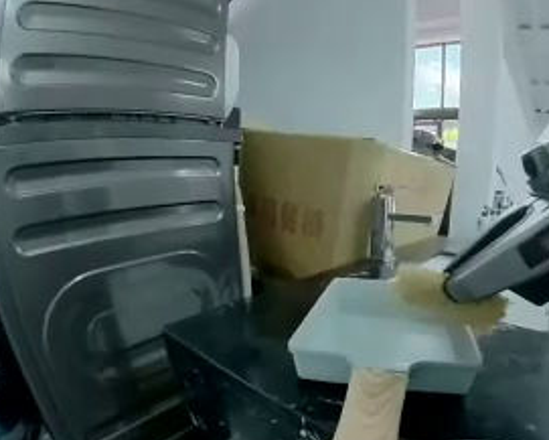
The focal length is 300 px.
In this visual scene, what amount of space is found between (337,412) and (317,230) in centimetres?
65.2

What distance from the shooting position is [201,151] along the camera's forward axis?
0.70 m

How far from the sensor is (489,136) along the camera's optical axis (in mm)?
1671

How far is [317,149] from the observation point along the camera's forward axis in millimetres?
815

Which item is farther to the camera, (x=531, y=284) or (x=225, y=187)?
(x=225, y=187)

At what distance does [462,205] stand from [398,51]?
111.6cm

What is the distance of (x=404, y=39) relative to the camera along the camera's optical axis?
3.980ft

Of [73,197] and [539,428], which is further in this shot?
[73,197]

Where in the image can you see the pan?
(387,327)

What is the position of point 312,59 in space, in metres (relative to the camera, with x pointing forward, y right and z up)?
(1.549, 0.167, 0.822)

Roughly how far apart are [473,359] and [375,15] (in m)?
1.56

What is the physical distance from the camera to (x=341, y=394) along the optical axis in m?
0.22

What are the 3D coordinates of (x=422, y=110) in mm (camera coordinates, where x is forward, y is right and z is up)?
(5030, 2482, 2039)

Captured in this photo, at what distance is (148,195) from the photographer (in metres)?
0.62

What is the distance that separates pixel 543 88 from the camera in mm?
3758

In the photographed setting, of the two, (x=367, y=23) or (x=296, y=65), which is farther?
(x=296, y=65)

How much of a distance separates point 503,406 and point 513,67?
4.82 meters

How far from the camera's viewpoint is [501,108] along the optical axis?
1.64 m
